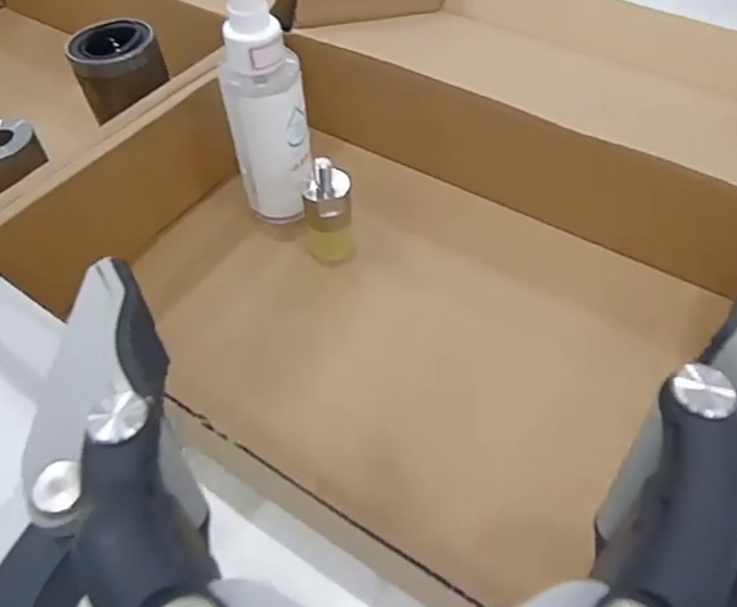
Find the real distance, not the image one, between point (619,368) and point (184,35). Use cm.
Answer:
35.5
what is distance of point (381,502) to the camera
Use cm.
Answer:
25.7
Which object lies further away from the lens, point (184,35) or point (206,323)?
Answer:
point (184,35)
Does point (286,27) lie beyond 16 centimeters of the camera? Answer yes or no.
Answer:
Yes
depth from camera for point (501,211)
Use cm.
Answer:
35.0
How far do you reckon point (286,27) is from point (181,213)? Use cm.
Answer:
13.4
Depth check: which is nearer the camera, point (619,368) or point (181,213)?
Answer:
point (619,368)
